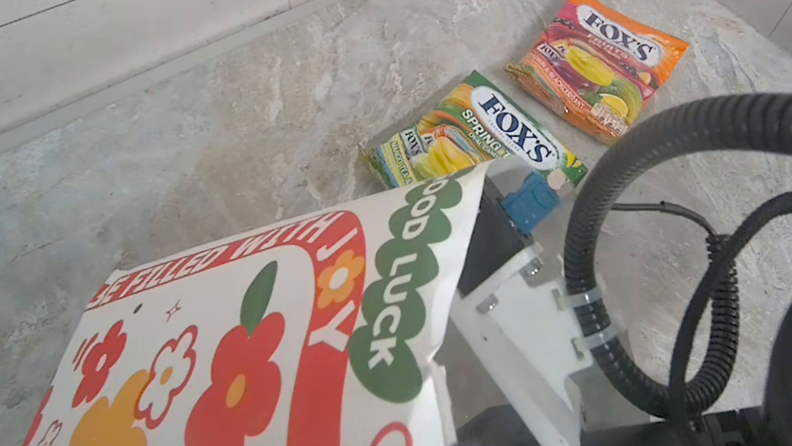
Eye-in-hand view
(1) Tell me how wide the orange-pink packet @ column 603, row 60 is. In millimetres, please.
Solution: 121 millimetres.
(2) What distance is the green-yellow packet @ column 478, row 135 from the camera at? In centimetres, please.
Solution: 49.2 centimetres.
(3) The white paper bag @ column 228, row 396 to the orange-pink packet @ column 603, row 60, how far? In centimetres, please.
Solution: 44.3 centimetres.
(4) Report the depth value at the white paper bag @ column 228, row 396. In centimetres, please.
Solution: 19.3 centimetres.
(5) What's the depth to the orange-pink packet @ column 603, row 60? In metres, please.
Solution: 0.554 metres.
